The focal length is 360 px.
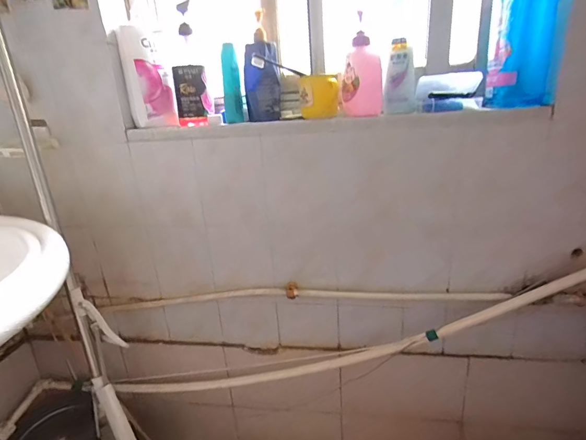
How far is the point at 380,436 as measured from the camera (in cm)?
98.5

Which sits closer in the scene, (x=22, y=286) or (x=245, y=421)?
(x=22, y=286)

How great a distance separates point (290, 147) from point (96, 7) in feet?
1.536

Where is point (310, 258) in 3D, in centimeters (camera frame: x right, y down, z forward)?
(4.1, 9.1, 84.2)

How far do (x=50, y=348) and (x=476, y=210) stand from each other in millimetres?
1224

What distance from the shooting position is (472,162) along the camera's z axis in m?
0.784

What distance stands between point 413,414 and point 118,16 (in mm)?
1183

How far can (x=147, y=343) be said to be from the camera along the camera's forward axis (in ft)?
3.108

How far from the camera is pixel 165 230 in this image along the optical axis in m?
0.851

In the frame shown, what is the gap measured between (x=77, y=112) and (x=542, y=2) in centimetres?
91.7

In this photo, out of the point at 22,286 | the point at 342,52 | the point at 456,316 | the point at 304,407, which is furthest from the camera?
the point at 304,407

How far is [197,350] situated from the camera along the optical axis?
94.9cm

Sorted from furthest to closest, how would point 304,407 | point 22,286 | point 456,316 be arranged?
1. point 304,407
2. point 456,316
3. point 22,286

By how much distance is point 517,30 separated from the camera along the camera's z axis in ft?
2.152

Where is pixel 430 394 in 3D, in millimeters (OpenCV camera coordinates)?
(353, 450, 918)

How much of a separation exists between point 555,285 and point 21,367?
4.404 ft

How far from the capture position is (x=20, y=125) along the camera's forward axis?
2.312ft

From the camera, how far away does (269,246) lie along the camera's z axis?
0.842 meters

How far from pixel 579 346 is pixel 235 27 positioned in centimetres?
102.1

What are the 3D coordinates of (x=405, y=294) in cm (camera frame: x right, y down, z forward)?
(26.2, 17.3, 82.9)

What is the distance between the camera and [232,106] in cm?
76.4

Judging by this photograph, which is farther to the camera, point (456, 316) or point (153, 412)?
point (153, 412)
